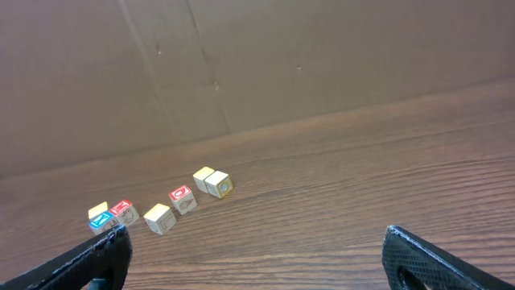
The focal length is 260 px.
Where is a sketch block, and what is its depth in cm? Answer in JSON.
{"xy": [159, 217], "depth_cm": 38.0}
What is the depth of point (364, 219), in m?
0.318
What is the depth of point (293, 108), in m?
0.614
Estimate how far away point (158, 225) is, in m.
0.380
